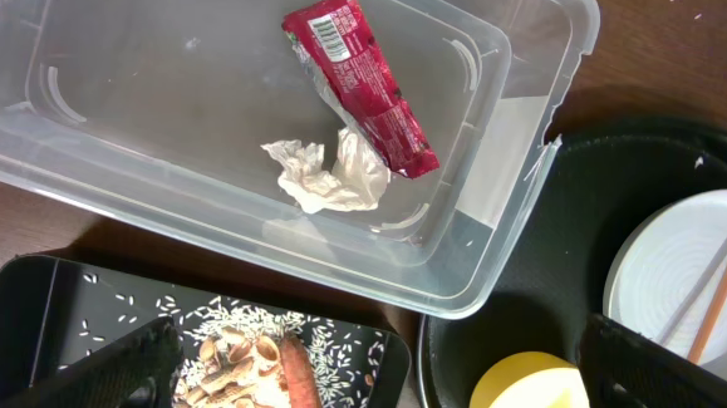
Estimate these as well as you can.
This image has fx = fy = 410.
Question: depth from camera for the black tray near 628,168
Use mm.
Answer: 334 mm

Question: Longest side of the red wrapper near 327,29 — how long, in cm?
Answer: 12.6 cm

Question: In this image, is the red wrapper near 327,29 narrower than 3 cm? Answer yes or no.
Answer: no

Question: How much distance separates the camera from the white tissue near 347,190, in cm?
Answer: 27.3 cm

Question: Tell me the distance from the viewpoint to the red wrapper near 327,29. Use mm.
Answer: 270 mm

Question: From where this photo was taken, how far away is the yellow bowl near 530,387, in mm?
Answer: 303 mm

